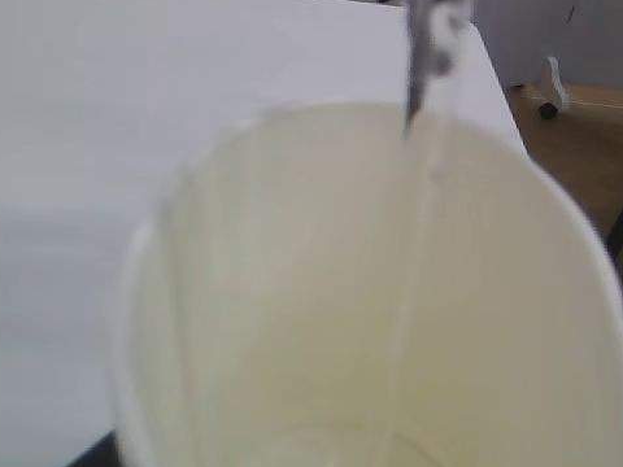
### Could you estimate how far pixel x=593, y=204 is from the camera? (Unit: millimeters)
About 1541 millimeters

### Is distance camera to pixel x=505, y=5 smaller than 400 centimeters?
Yes

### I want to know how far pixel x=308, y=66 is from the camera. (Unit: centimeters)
About 42.4 centimeters

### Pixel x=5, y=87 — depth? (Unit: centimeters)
About 36.4 centimeters

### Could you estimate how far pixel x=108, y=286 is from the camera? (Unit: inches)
About 10.3 inches

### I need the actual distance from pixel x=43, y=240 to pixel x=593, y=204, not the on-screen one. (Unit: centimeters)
About 149.8 centimeters

